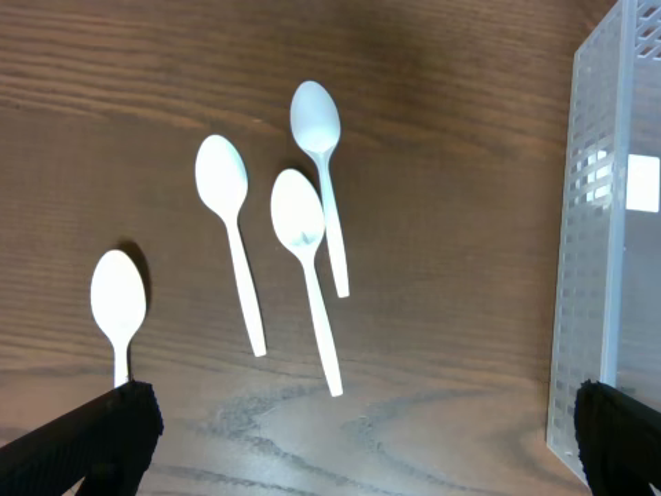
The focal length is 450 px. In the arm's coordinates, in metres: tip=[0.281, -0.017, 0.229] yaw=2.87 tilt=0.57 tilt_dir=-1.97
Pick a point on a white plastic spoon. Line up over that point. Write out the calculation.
White plastic spoon: at (117, 287)
Spot straight below the gripper: (333, 330)
Offset right in the image ≈ -0.158 m
Offset up in the image ≈ 0.029 m
Image right, in the arm's axes = (cos(yaw), sin(yaw)) = (cos(2.87), sin(2.87)) = (-0.963, 0.268)
Image up, in the arm's axes = (-sin(yaw), cos(yaw)) = (-0.268, -0.963)
Move = offset right × image right + offset up × image up = -0.158 × (-0.963, 0.268) + 0.029 × (-0.268, -0.963) = (0.144, -0.070) m
Goal = tip + move = (0.281, -0.017) + (0.144, -0.070) = (0.425, -0.087) m
Distance to move = √(0.144² + (-0.070)²) = 0.160 m
Lined up before moving (within 0.02 m)? 0.160 ≥ 0.02, so no
